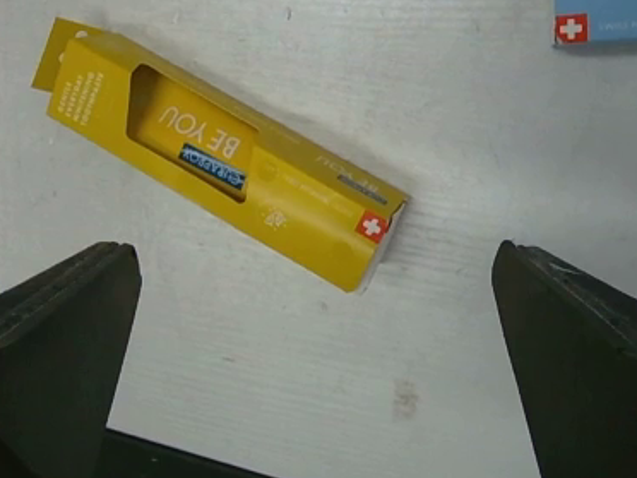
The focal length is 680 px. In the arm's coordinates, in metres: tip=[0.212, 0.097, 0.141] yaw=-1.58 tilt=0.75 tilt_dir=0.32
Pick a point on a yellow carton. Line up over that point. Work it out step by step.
Yellow carton: at (226, 156)
Spot straight below the gripper: (405, 149)
Gap right in the image ~ -0.072 m
Gap up in the image ~ -0.003 m
Image right, in the arm's axes = (cos(yaw), sin(yaw)) = (cos(-1.58), sin(-1.58)) = (-0.009, -1.000)
Image up, in the arm's axes = (-sin(yaw), cos(yaw)) = (1.000, -0.009)
Move = gap right * image right + gap up * image up = -0.072 * (-0.009, -1.000) + (-0.003) * (1.000, -0.009) = (-0.002, 0.072) m
Goal = tip + move = (0.212, 0.097) + (-0.002, 0.072) = (0.210, 0.169) m
Length of the move = sqrt((-0.002)**2 + 0.072**2) = 0.072 m
Lined up to begin with (within 0.02 m)? 0.072 >= 0.02, so no
